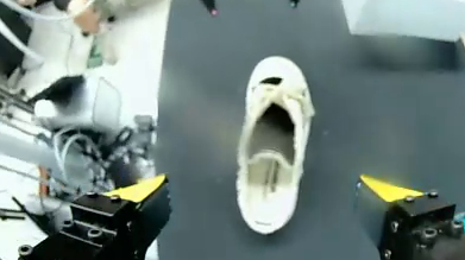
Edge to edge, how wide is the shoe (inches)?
3.2 inches

